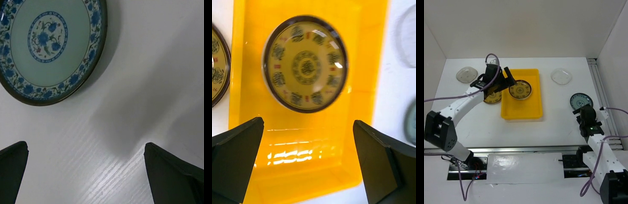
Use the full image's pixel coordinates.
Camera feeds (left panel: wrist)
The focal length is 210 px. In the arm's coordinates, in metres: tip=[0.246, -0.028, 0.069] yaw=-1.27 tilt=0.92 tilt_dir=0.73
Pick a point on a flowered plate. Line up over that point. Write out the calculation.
Flowered plate: at (47, 46)
Where the gripper would land: (114, 137)
Error right in the picture ≈ -0.074 m
Error up in the picture ≈ 0.094 m
Picture right, in the arm's axes = (cos(yaw), sin(yaw)) = (cos(-1.27), sin(-1.27)) = (0.296, -0.955)
Picture up, in the arm's axes = (-sin(yaw), cos(yaw)) = (0.955, 0.296)
Move = error right × picture right + error up × picture up = -0.074 × (0.296, -0.955) + 0.094 × (0.955, 0.296) = (0.068, 0.098) m
Goal = tip + move = (0.246, -0.028) + (0.068, 0.098) = (0.314, 0.070) m
Distance to move = √(0.068² + 0.098²) = 0.119 m
Lined up before moving (within 0.02 m)? 0.119 ≥ 0.02, so no
